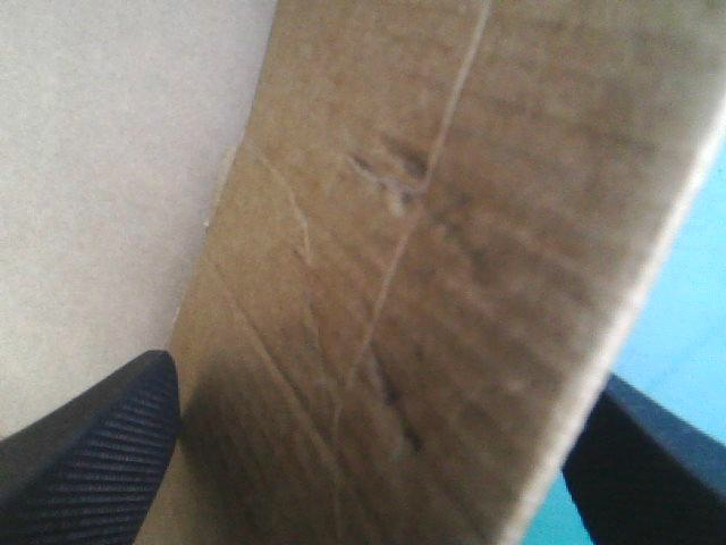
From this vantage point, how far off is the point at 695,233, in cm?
Estimated at 15.8 centimeters.
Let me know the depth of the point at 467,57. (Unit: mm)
76 millimeters or so.
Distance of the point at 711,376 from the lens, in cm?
About 16.7 centimeters.
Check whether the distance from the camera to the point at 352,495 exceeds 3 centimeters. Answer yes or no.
Yes.
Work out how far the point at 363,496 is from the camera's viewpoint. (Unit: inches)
Approximately 3.0 inches.
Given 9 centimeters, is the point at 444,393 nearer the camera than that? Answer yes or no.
Yes.
